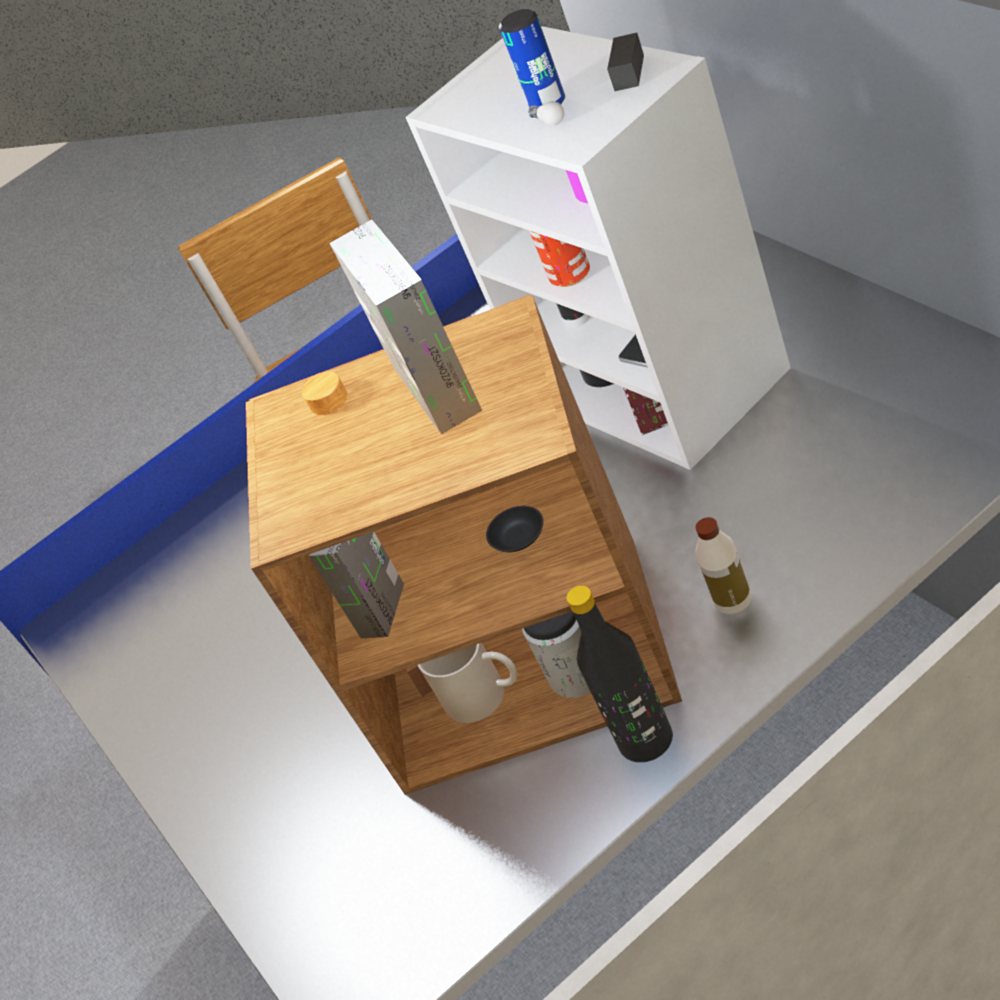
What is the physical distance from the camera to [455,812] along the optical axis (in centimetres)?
205.0

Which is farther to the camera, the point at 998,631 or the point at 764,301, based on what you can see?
the point at 764,301

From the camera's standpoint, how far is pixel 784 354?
7.903ft

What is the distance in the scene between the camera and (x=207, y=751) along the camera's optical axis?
7.488 ft

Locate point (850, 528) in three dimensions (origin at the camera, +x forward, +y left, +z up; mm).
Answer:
(2161, -497, -40)

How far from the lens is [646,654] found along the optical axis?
2114 mm

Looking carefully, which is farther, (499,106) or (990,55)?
(499,106)

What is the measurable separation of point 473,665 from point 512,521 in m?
0.208

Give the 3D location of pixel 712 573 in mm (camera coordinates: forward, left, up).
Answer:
(2071, -289, -100)

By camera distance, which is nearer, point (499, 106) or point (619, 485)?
point (499, 106)

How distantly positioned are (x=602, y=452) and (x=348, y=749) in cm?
63.1

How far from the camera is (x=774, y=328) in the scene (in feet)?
7.769

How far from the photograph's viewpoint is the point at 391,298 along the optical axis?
169.8cm

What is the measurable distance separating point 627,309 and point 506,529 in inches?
14.62

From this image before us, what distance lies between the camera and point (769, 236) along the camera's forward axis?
2681mm

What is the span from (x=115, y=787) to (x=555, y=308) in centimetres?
172.4

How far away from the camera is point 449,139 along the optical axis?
7.451 feet
